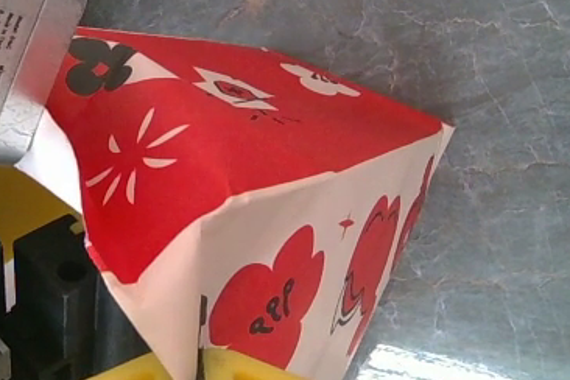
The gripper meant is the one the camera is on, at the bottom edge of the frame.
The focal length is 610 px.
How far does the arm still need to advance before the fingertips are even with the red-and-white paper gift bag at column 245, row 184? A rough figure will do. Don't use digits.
two centimetres
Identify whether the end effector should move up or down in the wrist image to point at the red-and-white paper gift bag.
up
